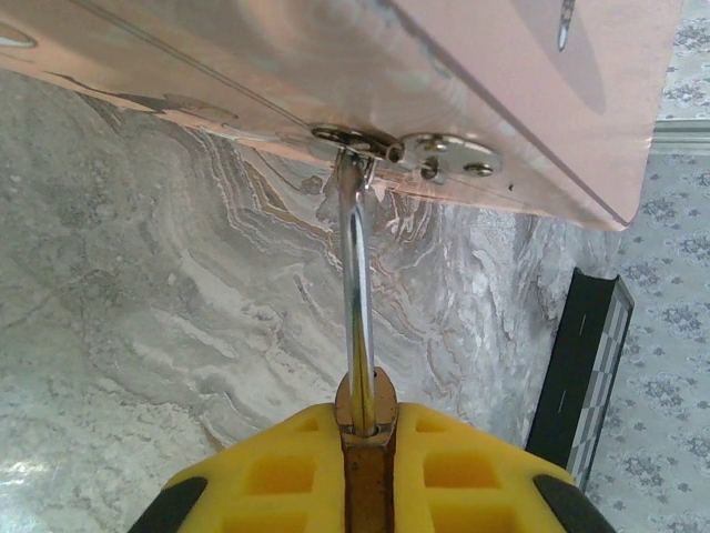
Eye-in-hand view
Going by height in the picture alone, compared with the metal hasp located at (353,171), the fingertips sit lower.
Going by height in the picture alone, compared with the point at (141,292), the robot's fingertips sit lower.
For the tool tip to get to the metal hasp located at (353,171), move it 2 millimeters left, 56 millimeters up and 2 millimeters back.
